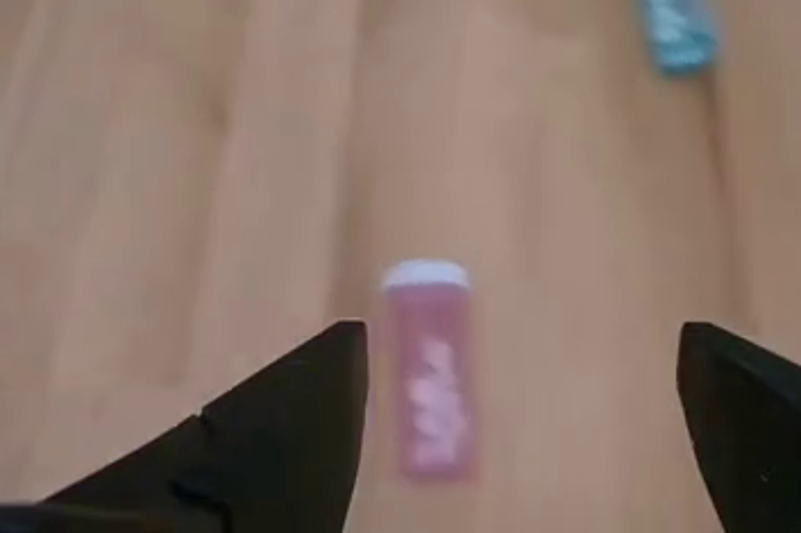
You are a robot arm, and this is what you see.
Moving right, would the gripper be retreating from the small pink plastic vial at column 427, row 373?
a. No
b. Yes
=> b. Yes
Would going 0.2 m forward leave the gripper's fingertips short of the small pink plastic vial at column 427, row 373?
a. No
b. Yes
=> a. No
